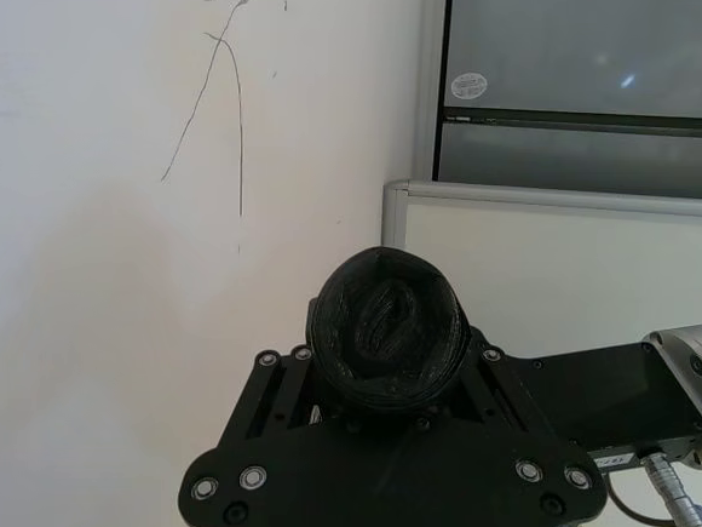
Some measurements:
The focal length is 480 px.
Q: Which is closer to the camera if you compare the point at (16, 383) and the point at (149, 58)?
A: the point at (16, 383)
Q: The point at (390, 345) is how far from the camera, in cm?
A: 13.1 centimeters
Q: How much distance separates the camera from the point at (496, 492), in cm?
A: 10.3 centimeters
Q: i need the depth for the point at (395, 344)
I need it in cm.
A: 13.0 centimeters
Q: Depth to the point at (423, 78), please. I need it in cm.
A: 120.7 centimeters
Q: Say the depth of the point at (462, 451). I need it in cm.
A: 11.4 centimeters
